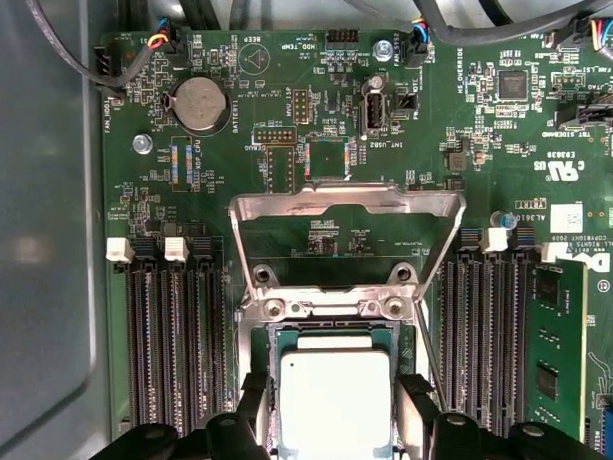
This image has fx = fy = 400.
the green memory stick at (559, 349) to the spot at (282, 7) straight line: 17 centimeters
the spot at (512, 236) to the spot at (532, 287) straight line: 2 centimeters
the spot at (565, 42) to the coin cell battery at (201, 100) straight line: 14 centimeters
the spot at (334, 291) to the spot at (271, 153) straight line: 6 centimeters
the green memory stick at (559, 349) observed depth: 14 centimeters
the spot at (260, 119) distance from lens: 16 centimeters
